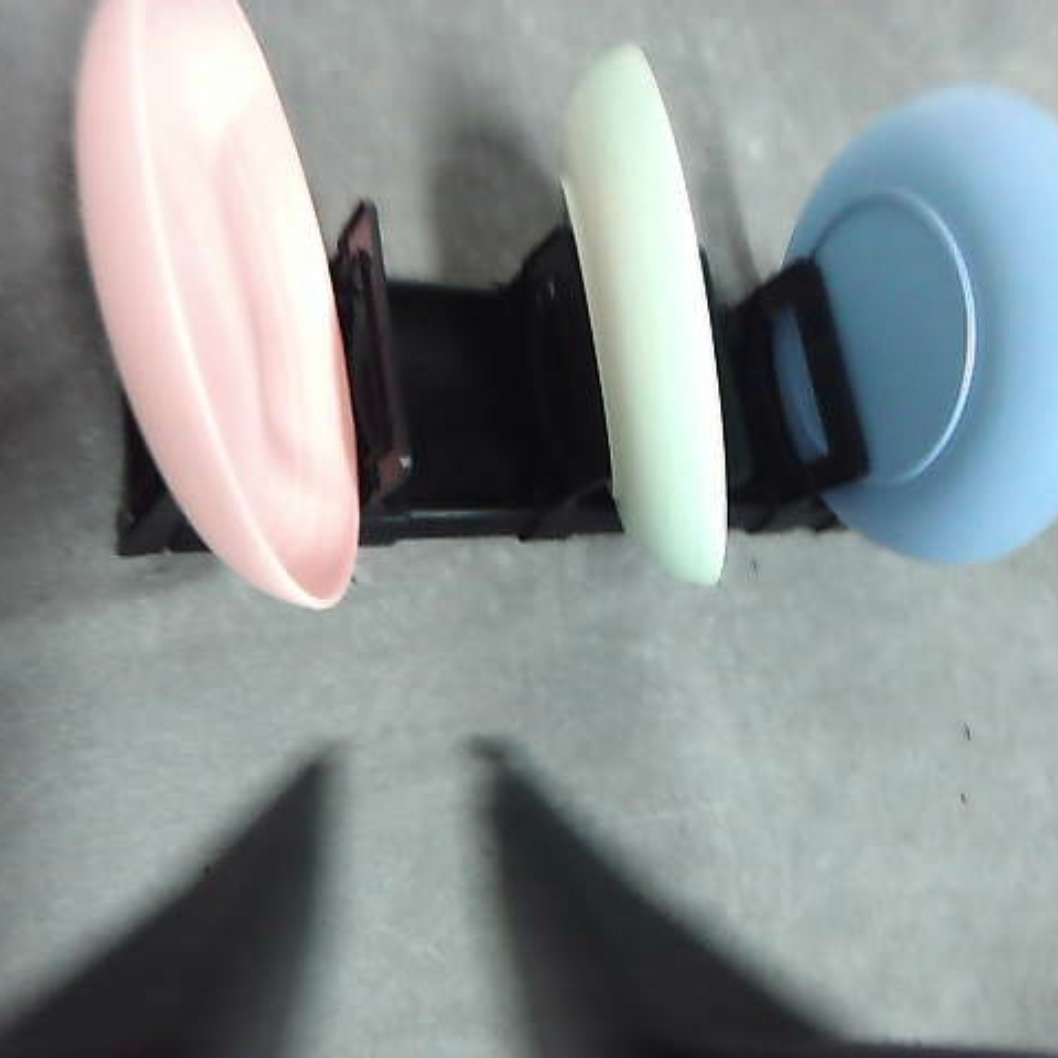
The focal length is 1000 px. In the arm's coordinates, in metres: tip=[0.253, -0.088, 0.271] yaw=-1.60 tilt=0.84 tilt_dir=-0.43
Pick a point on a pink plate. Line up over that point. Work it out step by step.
Pink plate: at (208, 263)
Where the gripper would land: (113, 886)
Offset right in the picture: about -0.004 m
Offset up in the picture: about 0.187 m
Picture right, in the arm's axes = (cos(yaw), sin(yaw)) = (cos(-1.60), sin(-1.60)) = (-0.029, -1.000)
Picture up, in the arm's axes = (-sin(yaw), cos(yaw)) = (1.000, -0.029)
Move = offset right * picture right + offset up * picture up = -0.004 * (-0.029, -1.000) + 0.187 * (1.000, -0.029) = (0.187, -0.001) m
New position = tip + move = (0.253, -0.088) + (0.187, -0.001) = (0.440, -0.089) m
Length of the move = sqrt(0.187^2 + (-0.001)^2) = 0.187 m
Lined up before the move (within 0.02 m)? 0.187 >= 0.02, so no
